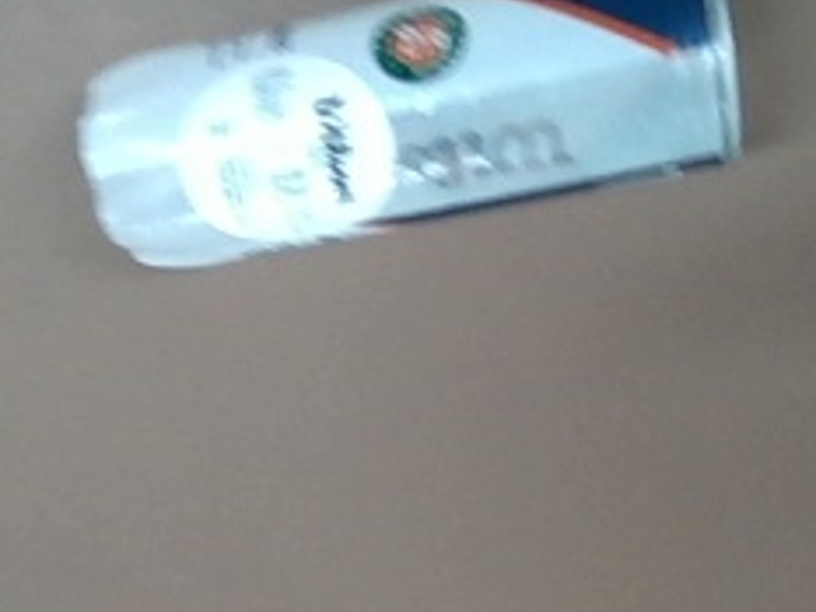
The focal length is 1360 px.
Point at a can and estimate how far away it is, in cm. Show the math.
Location: (408, 148)
Edge pixels: (85, 173), (734, 43)
Size in pixels = sqrt((734 - 85)^2 + (173 - 43)^2) = 662 px
Real size ≈ 20.9 cm
Depth = focal length * real size / size in pixels = 1360 * 20.9 / 662 = 42.9 cm
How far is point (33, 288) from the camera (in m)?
0.539
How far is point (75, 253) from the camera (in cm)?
53.2
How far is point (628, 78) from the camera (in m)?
0.411
